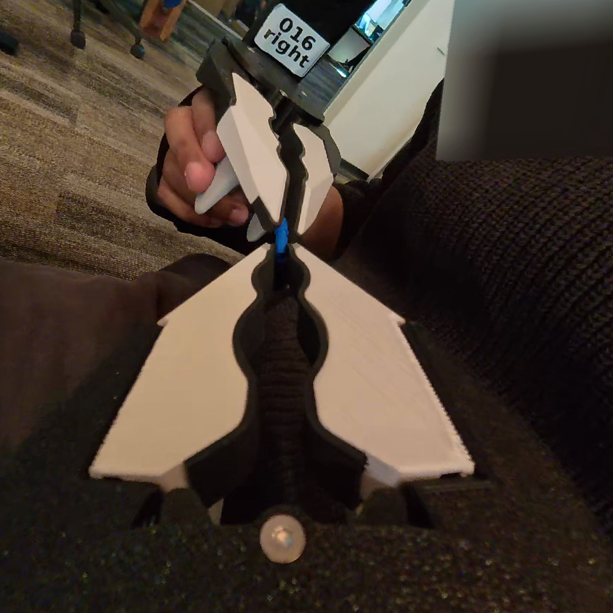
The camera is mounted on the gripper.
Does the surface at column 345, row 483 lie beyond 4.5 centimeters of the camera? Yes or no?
yes
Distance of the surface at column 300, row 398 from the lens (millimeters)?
around 200 millimeters
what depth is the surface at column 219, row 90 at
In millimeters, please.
around 178 millimeters
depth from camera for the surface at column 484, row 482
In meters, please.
around 0.066 meters
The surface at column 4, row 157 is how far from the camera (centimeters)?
around 105.5 centimeters
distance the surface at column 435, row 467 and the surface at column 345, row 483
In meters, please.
around 0.017 meters
